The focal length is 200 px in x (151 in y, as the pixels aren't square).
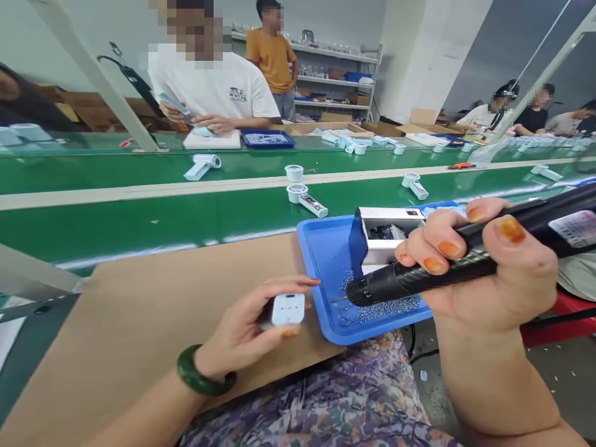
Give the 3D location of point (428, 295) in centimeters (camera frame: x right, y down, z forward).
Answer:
(10.1, 7.7, 13.4)

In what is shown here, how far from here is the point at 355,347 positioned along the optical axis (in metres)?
0.40

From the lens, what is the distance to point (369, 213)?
1.080 feet

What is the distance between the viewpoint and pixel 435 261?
10.1cm

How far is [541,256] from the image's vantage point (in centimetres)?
5.8

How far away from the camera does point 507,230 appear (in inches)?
2.62

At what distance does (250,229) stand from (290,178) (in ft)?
3.08

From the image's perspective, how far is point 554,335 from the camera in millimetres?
667

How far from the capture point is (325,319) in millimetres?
303

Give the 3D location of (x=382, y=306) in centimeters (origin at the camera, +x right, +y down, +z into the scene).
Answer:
(14.8, 19.9, 32.6)

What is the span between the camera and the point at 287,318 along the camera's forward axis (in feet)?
0.68

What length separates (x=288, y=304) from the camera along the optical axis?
0.22 metres

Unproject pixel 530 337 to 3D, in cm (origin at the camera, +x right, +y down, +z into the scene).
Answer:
(115.4, 78.4, 69.1)
